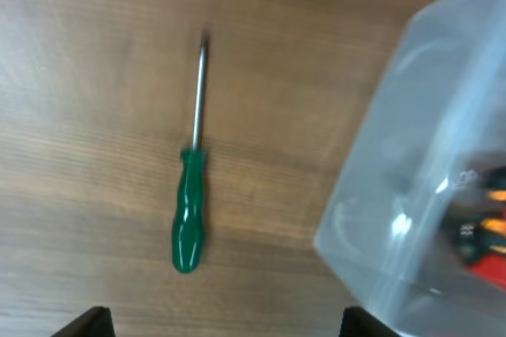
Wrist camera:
Q: How far does the container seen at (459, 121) sit from the gripper fingertips, in inches?
A: about 8.5 inches
Q: Does the green screwdriver appear on the left or right relative to the tool tip?
A: left
Q: Along the approach axis only, how far from the fingertips to the green screwdriver, in inches?
A: about 4.3 inches
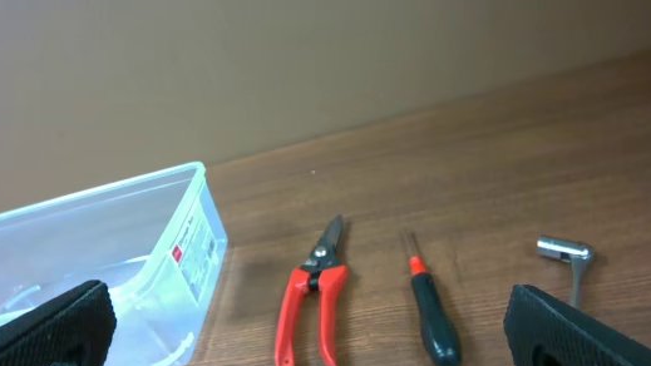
Q: How far does the container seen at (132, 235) sit from the gripper fingertips, in inches?
A: about 15.9 inches
Q: Does the black-and-orange screwdriver appear on the left or right relative to the tool tip?
A: right
Q: Along the approach axis only, how far from the fingertips to the black-and-orange screwdriver, in inches?
A: about 4.8 inches
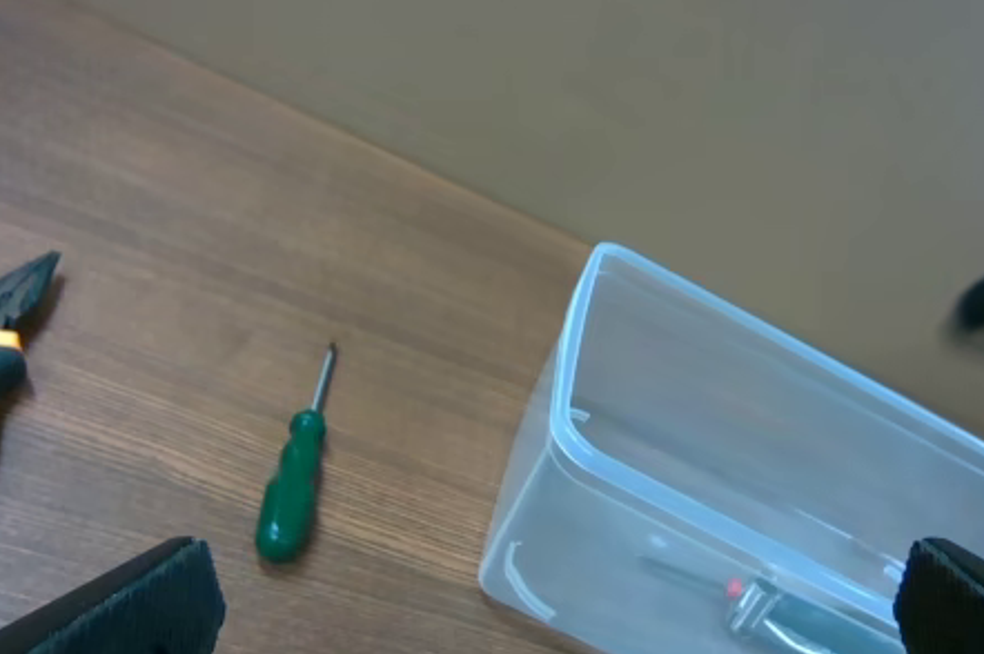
Q: How far does the screwdriver sit from the gripper fingertips, in inches?
A: about 8.1 inches
Q: Does the container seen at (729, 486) appear on the left or right relative to the tool tip?
A: right
Q: Along the approach axis only, how far from the fingertips to the container, in inches?
A: about 11.0 inches
